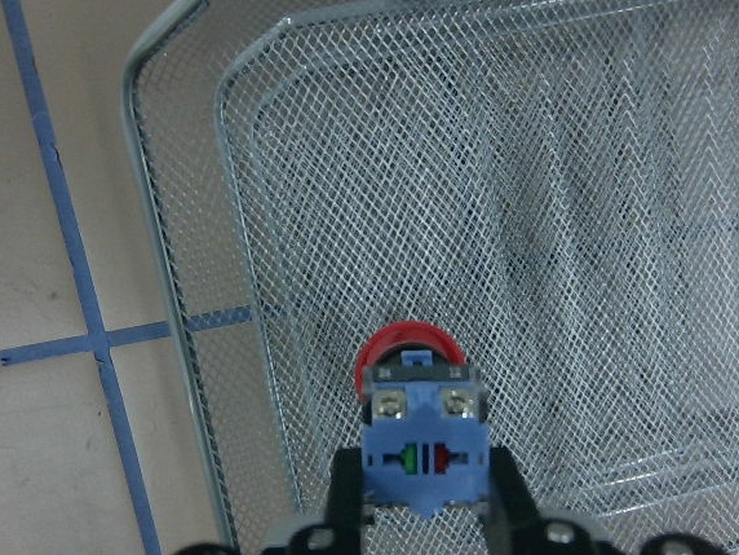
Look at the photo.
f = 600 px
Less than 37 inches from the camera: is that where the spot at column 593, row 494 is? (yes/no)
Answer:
yes
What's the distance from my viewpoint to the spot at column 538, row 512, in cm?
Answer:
12.9 centimeters
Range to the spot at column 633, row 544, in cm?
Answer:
37.9 centimeters
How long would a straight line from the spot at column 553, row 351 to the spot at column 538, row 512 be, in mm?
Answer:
245 millimeters
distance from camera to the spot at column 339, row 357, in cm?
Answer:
36.4 centimeters
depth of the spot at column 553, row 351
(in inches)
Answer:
14.3 inches
